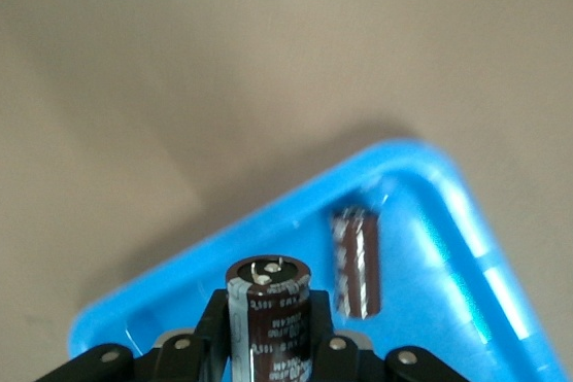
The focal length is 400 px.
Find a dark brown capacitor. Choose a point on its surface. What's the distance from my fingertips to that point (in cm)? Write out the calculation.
Where the fingertips would meet: pixel (269, 327), depth ~ 16.4 cm
Dark brown capacitor: pixel (355, 226), depth ~ 22.0 cm
Forward = object depth - fingertip depth = 22.0 - 16.4 = 5.6 cm
Right of the fingertips ~ 4.3 cm
Down from the fingertips ~ -3.5 cm
Distance = sqrt(forward**2 + right**2 + down**2) = sqrt(5.6**2 + 4.3**2 + (-3.5)**2) = 7.9 cm
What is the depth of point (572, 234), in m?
0.244
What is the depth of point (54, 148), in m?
0.257
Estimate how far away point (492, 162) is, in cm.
23.9
